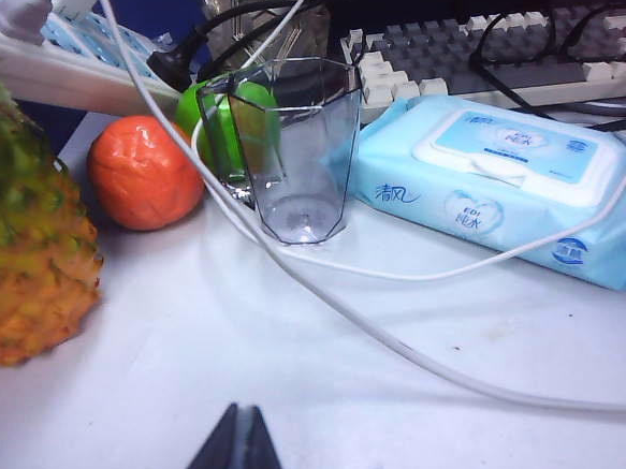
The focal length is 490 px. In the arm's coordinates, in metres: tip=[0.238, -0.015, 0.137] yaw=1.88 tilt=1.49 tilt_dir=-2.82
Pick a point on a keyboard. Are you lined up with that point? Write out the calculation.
Keyboard: pixel (417, 58)
Where the gripper would land, going straight down: below the image
Offset right in the image ≈ 0.115 m
Offset up in the image ≈ 0.409 m
Image right, in the arm's axes = (cos(yaw), sin(yaw)) = (cos(1.88), sin(1.88)) = (-0.304, 0.953)
Image up, in the arm's axes = (-sin(yaw), cos(yaw)) = (-0.953, -0.304)
Move = offset right × image right + offset up × image up = 0.115 × (-0.304, 0.953) + 0.409 × (-0.953, -0.304) = (-0.425, -0.015) m
New position = tip + move = (0.238, -0.015) + (-0.425, -0.015) = (-0.187, -0.030) m
Length of the move = √((-0.425)² + (-0.015)²) = 0.425 m
Lined up (within 0.02 m)? 0.425 ≥ 0.02, so no
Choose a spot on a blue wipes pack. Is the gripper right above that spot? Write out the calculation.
Blue wipes pack: pixel (498, 178)
Where the gripper would land, going straight down: below the image
Offset right in the image ≈ 0.124 m
Offset up in the image ≈ 0.205 m
Image right, in the arm's axes = (cos(yaw), sin(yaw)) = (cos(1.88), sin(1.88)) = (-0.304, 0.953)
Image up, in the arm's axes = (-sin(yaw), cos(yaw)) = (-0.953, -0.304)
Move = offset right × image right + offset up × image up = 0.124 × (-0.304, 0.953) + 0.205 × (-0.953, -0.304) = (-0.233, 0.056) m
New position = tip + move = (0.238, -0.015) + (-0.233, 0.056) = (0.005, 0.041) m
Length of the move = √((-0.233)² + 0.056²) = 0.240 m
Lined up (within 0.02 m)? 0.240 ≥ 0.02, so no
